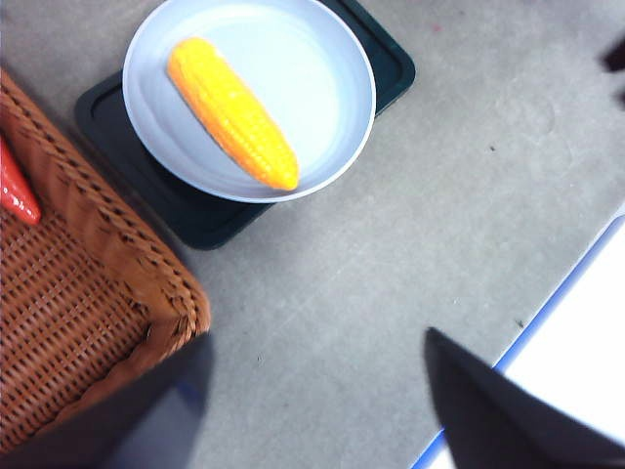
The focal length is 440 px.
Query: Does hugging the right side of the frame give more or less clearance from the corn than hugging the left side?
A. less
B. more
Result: B. more
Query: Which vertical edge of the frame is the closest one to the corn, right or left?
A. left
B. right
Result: A. left
